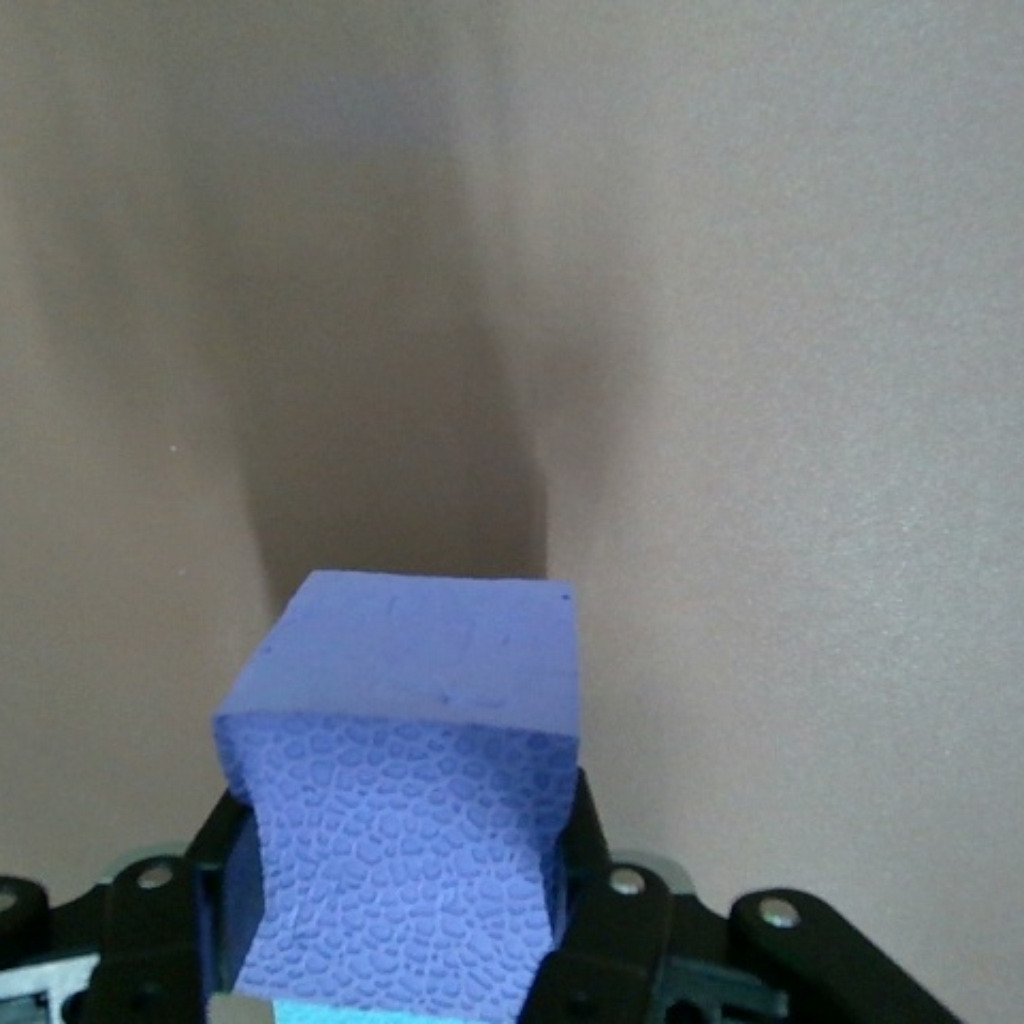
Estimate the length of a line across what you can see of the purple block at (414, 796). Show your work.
Physical span ≈ 5.4 cm
Edges: (230, 788), (569, 803)
Apparent span = √((569 − 230)² + (803 − 788)²) = 339 px
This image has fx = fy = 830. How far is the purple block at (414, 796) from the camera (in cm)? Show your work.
Distance = focal length × physical span / apparent span = 830 × 5.4 / 339 = 13.2 cm
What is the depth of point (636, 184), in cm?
17.3
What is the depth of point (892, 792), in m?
0.206
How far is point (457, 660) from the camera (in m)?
0.145
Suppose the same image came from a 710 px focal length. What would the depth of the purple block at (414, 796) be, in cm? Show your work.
Distance = focal length × physical span / apparent span = 710 × 5.4 / 339 = 11.3 cm
